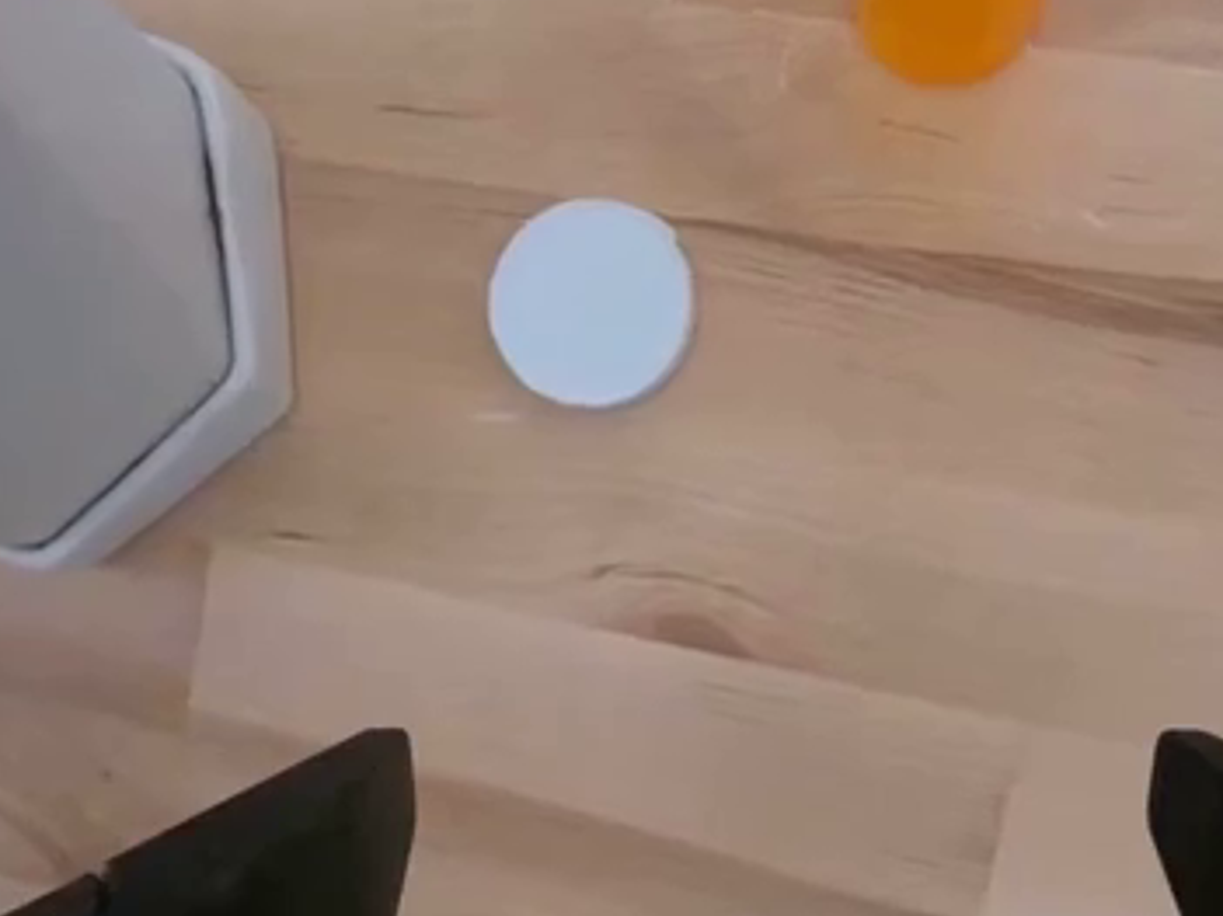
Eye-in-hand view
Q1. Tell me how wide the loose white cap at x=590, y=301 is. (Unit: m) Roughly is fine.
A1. 0.05 m wide.

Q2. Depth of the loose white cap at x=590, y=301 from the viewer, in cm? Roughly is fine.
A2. 25 cm or so.

